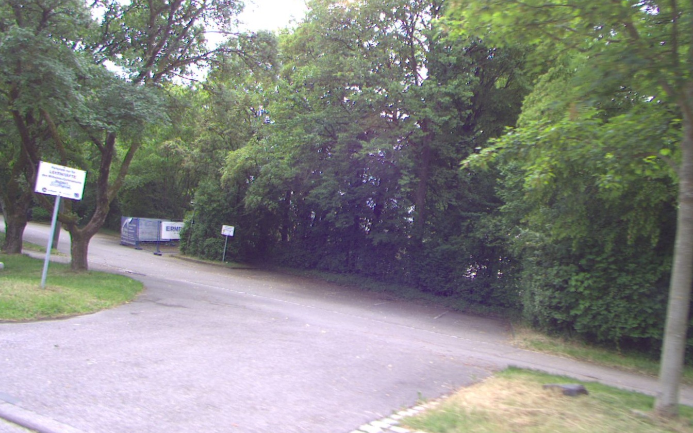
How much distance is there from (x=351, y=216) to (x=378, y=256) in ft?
7.91

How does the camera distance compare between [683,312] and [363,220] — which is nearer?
[683,312]

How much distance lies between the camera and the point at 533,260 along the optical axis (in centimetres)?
1372

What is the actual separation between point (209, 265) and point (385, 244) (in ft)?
33.2

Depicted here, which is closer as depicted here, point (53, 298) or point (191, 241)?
point (53, 298)

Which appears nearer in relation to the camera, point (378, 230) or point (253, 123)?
point (378, 230)

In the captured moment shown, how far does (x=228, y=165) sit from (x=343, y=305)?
1493 cm

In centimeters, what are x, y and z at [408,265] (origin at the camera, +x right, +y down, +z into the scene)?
(289, 219, 2341)

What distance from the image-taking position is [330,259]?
28.2m

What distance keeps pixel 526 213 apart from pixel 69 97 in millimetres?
12638

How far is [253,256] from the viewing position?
3231 centimetres

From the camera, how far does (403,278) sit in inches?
950

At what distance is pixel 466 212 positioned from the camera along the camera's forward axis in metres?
24.0

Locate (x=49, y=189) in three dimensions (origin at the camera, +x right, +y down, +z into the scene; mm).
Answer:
(-5021, -428, 8864)

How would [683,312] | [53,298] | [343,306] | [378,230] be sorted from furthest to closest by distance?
[378,230], [343,306], [53,298], [683,312]

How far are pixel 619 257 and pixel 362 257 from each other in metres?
15.3

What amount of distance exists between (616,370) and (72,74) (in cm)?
1168

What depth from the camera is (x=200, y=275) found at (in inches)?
847

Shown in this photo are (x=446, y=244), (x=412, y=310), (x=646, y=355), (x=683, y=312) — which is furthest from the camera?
(x=446, y=244)

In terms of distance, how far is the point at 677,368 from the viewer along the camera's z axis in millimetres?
5246

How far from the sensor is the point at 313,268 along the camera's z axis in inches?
1157

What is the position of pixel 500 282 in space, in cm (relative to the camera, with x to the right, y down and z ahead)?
(627, 259, 2034)

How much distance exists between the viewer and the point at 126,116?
11.4 m
